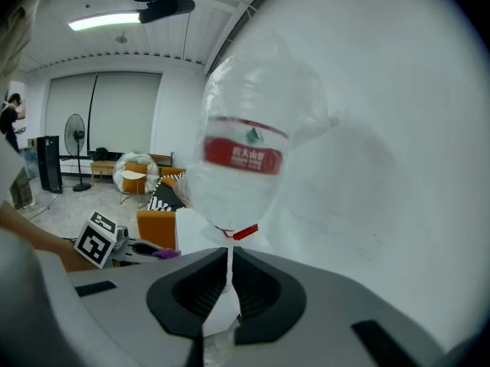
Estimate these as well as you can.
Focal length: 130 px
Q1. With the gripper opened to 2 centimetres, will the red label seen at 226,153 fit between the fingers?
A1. Nope

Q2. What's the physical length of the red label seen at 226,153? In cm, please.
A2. Somewhere around 18.7 centimetres.

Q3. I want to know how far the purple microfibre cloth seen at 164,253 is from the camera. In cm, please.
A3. I'd say 22.9 centimetres.

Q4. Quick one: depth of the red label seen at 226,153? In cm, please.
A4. I'd estimate 26.1 centimetres.

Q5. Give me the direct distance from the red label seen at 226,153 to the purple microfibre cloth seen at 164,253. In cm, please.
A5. ~24.8 centimetres

